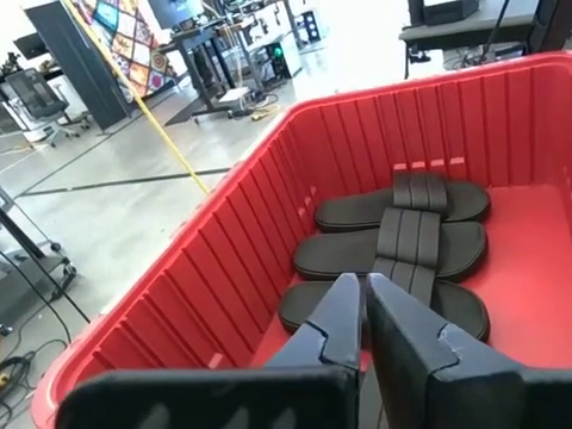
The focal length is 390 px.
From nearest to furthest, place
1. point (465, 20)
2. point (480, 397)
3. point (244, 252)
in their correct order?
point (480, 397), point (244, 252), point (465, 20)

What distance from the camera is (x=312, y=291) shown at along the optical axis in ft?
1.700

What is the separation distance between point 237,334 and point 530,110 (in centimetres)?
50.4

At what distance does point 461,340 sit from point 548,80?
56.0 centimetres

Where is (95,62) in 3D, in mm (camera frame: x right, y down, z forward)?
(-2600, -2093, 5589)

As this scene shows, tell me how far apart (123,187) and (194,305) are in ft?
12.306

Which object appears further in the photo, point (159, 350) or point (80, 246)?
point (80, 246)

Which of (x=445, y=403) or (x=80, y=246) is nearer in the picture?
(x=445, y=403)

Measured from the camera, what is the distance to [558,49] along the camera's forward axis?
49.8 cm

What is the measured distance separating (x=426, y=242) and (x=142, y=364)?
1.149ft

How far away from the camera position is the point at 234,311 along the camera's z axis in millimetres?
475

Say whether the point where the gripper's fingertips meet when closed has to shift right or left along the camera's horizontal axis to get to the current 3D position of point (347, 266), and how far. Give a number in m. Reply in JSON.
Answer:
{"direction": "right", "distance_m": 0.066}

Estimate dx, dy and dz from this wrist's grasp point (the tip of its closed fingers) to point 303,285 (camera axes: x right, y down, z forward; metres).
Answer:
(0.004, 0.078, 0.427)

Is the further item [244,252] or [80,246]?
[80,246]

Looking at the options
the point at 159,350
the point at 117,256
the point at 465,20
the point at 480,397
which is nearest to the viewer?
the point at 480,397

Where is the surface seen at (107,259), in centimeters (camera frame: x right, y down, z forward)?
(-122.3, 31.1, 279.3)

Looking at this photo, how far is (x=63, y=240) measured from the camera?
3.324m

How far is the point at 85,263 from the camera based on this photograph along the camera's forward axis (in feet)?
9.371

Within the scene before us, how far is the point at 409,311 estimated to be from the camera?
7.7 cm

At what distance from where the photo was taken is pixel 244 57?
15.826 ft

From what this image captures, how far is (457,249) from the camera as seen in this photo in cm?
49.0

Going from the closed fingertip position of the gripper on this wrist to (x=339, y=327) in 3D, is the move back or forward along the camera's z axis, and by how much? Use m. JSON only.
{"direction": "back", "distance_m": 0.037}

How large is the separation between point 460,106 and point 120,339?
524 mm

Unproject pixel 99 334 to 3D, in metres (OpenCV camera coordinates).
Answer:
(-0.153, 0.099, 0.332)

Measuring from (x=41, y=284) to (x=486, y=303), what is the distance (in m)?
2.846

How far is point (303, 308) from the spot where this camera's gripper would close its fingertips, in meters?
0.406

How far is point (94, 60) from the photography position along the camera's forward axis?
557.4cm
